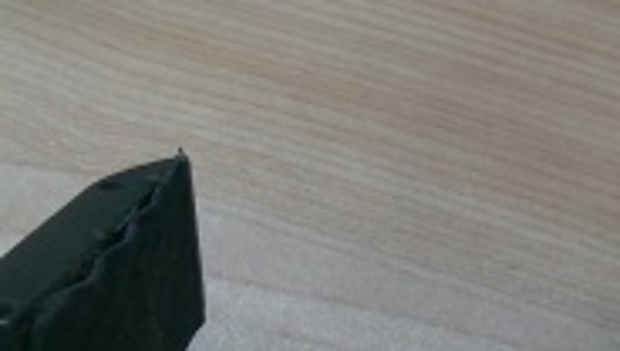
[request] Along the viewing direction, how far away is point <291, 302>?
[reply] 13.0 cm
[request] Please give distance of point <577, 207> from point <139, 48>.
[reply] 9.5 cm
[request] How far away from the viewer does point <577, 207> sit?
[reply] 13.0 cm
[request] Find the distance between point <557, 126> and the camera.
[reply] 13.9 cm
